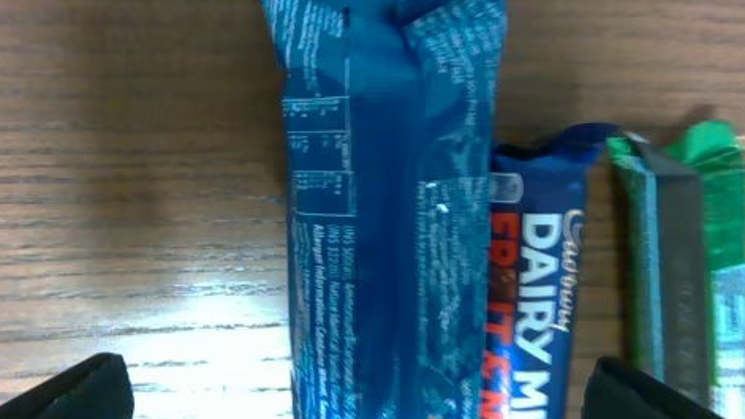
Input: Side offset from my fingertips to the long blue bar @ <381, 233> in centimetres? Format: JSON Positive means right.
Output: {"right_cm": 0.6}
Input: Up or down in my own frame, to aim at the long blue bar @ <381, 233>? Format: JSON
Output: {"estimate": "up"}
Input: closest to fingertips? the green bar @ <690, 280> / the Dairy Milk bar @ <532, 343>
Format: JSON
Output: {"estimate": "Dairy Milk bar"}
